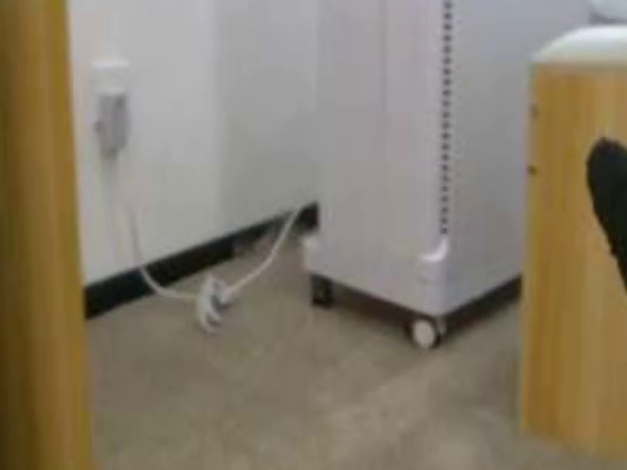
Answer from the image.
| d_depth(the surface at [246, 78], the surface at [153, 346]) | 1.3 feet |
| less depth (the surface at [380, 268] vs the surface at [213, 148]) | the surface at [380, 268] |
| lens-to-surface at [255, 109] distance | 6.0 feet |
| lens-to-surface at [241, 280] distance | 5.4 feet |
